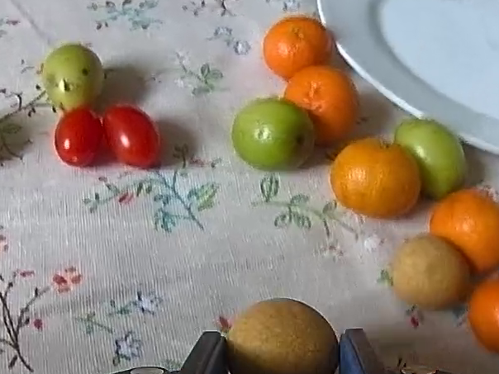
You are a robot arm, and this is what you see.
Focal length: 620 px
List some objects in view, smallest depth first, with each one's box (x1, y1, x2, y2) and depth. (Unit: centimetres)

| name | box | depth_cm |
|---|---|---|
| orange citrus fruit | [330, 138, 421, 219] | 22.7 |
| red cherry tomato | [54, 107, 105, 167] | 23.1 |
| red cherry tomato | [102, 105, 160, 168] | 23.4 |
| green round fruit | [231, 97, 315, 171] | 23.5 |
| green round fruit | [40, 44, 104, 112] | 24.2 |
| green round fruit | [393, 118, 467, 200] | 24.5 |
| orange citrus fruit | [283, 66, 359, 145] | 25.4 |
| orange citrus fruit | [262, 16, 331, 79] | 27.8 |

